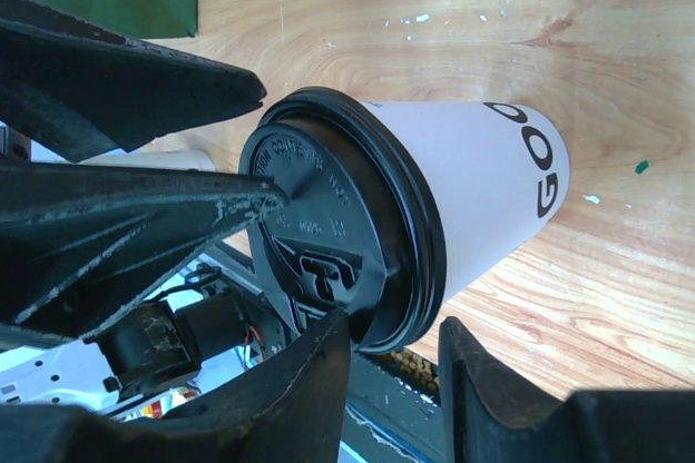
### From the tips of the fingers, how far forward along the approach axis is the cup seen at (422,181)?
0.8 in

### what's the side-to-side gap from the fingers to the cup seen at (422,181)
Right 0.3 in

